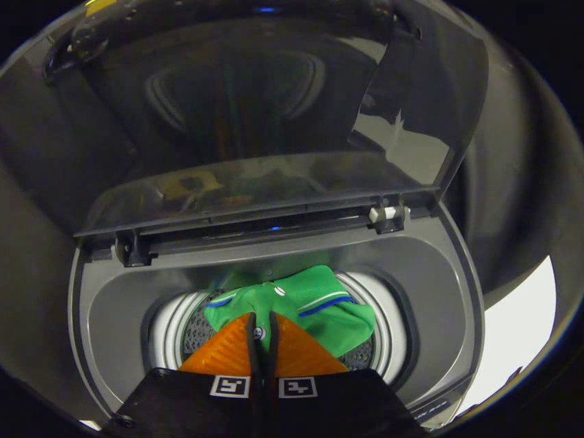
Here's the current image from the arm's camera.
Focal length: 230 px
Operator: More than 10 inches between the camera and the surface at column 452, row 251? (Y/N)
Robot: N
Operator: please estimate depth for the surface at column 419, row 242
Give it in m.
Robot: Around 0.190 metres.
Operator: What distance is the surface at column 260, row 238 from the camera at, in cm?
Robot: I'd estimate 18.7 centimetres.
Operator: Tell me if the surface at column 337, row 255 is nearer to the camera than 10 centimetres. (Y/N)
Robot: N
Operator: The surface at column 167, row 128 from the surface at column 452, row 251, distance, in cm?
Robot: Best guess: 25.5 centimetres.
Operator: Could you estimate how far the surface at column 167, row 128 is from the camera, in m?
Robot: Looks like 0.101 metres.
